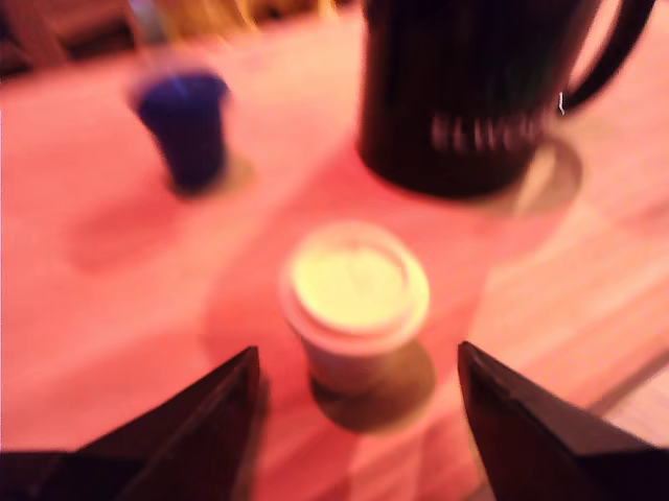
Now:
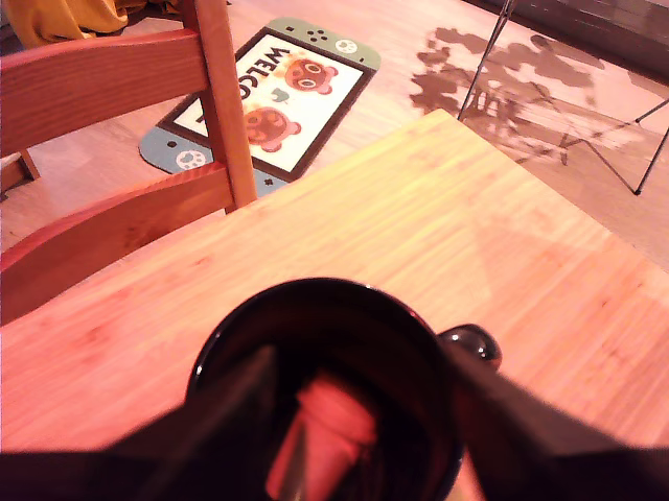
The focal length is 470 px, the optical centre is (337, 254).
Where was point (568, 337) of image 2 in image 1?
out of view
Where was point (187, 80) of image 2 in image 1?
out of view
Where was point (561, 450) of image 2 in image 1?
on the gripper
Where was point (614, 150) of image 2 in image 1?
out of view
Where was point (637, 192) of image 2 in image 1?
out of view
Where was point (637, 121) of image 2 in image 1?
out of view
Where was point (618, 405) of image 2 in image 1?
out of view
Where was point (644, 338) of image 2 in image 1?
out of view
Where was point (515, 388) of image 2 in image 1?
on the gripper
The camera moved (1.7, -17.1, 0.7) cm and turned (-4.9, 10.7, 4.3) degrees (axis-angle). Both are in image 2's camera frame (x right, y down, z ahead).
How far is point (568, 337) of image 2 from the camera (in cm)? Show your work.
Match in image 1: out of view, so can't triangulate
Depth ≈ 27.3 cm
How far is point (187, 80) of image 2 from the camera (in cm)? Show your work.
Match in image 1: out of view, so can't triangulate
Depth ≈ 40.4 cm
